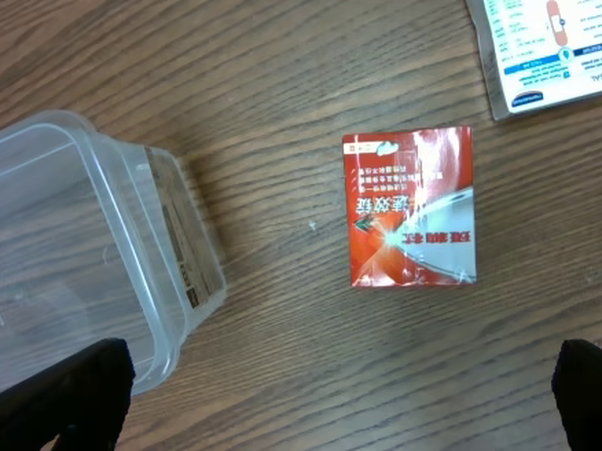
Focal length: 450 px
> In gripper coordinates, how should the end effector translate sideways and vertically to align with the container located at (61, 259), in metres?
Go 0.195 m to the left and 0.094 m down.
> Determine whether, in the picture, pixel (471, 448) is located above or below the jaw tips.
Pixel (471, 448) appears below the jaw tips in the picture.
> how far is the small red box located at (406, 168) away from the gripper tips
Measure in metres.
It's 0.163 m.
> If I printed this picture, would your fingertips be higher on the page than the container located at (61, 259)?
No.
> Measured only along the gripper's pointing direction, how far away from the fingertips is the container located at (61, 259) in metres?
Estimated 0.192 m.
